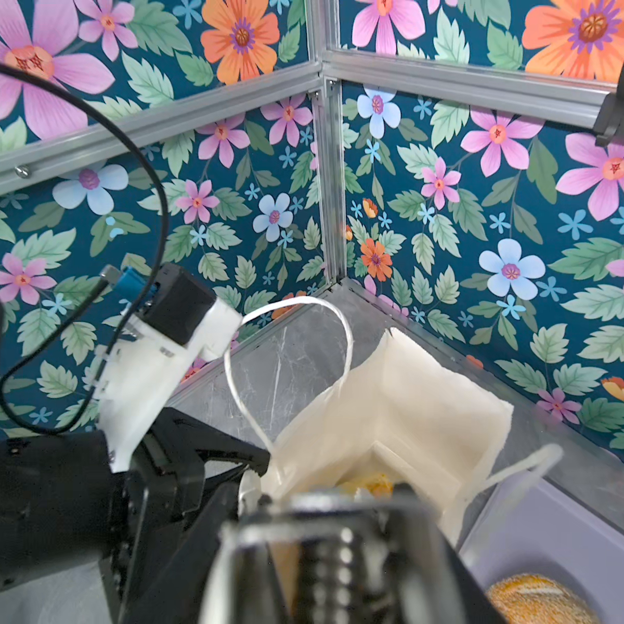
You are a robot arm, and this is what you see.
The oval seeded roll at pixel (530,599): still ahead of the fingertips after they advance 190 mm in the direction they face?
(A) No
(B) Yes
(A) No

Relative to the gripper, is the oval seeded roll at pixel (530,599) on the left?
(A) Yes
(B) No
(B) No

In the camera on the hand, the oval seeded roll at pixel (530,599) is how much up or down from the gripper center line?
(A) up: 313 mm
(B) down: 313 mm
(B) down: 313 mm

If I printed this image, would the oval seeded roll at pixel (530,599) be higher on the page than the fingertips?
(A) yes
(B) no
(B) no

